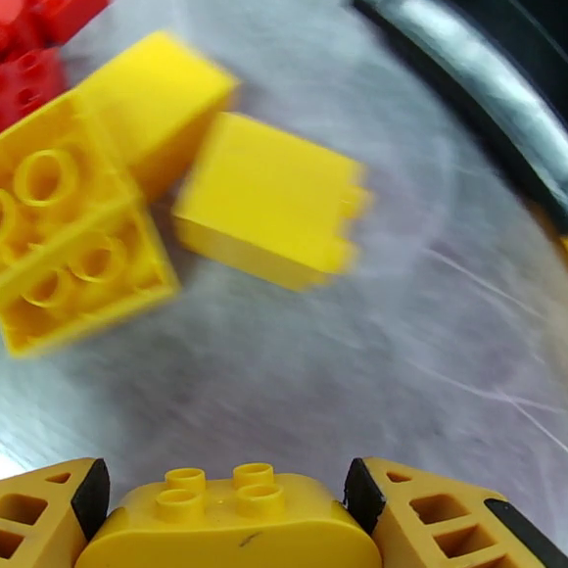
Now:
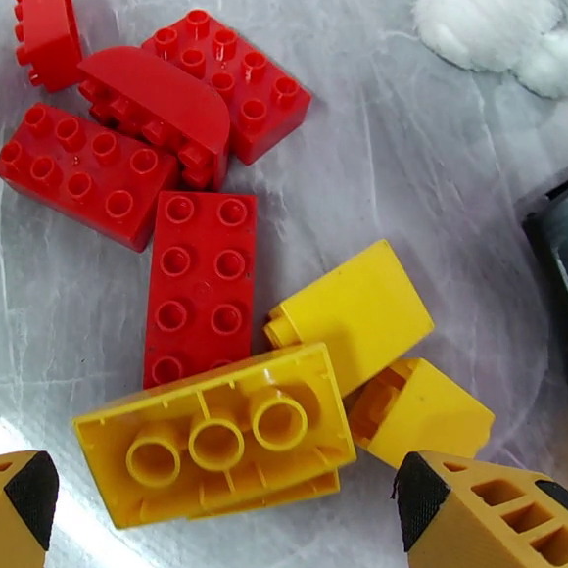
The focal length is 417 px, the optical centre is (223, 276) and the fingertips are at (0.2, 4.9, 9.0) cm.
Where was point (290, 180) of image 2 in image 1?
[106, 45]
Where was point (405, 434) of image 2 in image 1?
[229, 192]
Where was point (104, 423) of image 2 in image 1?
out of view
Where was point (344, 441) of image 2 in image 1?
[110, 177]
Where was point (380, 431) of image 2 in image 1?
[195, 193]
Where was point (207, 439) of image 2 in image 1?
out of view
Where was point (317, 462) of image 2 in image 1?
[93, 211]
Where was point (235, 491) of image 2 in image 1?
[13, 265]
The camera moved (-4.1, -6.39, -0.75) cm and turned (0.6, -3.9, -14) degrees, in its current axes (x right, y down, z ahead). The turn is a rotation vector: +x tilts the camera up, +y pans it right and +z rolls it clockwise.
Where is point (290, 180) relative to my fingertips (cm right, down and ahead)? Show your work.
Same point in image 1: (106, 45)
Lens distortion: too large to triangulate
Depth ≈ 15.2 cm
Right of the camera = (x - centre x) * depth / focal length = (290 - 223) * 15.2 / 417 = 2.4 cm
Down from the camera = (y - centre y) * depth / focal length = (180 - 276) * 15.2 / 417 = -3.5 cm
From the fingertips = (right, down, depth) - fingertips = (2.4, -3.5, 15.2) - (0.2, 4.9, 9.0) = (2.2, -8.4, 6.2) cm
Between the fingers? no
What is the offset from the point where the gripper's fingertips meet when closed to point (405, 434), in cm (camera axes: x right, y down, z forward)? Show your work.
Same point in image 1: (229, 192)
Lens distortion: too large to triangulate
Depth ≈ 10.6 cm
Right of the camera ≈ 5.4 cm
Down from the camera ≈ 4.6 cm
From the fingertips = (right, down, depth) - fingertips = (5.4, 4.6, 10.6) - (0.2, 4.9, 9.0) = (5.2, -0.3, 1.6) cm
Between the fingers? no
